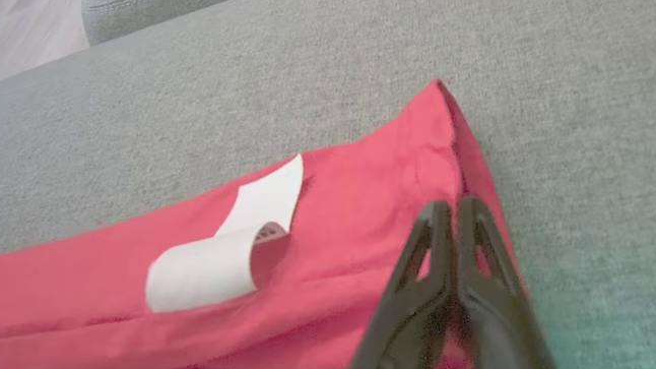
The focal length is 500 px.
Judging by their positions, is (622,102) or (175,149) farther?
(175,149)

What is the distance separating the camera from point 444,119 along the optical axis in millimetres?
129

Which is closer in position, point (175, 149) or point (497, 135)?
point (497, 135)

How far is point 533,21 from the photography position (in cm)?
17.6

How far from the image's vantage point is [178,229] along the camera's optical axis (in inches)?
6.40

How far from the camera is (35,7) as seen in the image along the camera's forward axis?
165.3 centimetres

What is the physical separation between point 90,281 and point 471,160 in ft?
0.370

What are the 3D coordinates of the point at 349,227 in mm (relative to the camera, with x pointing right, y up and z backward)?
(6, -11, -130)

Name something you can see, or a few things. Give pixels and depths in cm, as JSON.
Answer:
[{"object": "label", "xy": [223, 249], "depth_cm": 12.9}]

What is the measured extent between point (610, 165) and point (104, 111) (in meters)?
0.238

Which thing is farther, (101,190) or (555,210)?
(101,190)

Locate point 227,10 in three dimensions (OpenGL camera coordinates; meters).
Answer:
(-0.056, 0.101, -0.310)

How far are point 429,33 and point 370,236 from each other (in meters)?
0.110

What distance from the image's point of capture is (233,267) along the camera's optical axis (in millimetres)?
126

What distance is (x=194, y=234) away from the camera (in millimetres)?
156

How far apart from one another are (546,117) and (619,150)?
0.085ft

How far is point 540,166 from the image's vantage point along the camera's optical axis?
139 millimetres

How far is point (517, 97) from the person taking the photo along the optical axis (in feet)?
0.518
